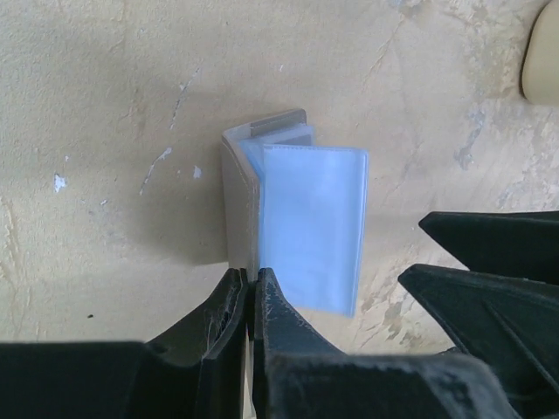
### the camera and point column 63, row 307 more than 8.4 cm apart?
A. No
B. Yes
B

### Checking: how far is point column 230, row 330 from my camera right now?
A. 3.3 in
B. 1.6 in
A

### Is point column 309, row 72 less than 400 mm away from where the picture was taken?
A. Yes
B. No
A

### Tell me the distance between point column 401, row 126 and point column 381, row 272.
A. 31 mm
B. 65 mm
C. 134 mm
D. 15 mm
C

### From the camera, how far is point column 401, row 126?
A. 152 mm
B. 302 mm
B

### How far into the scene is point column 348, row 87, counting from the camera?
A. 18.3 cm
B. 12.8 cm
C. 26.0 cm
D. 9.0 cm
C

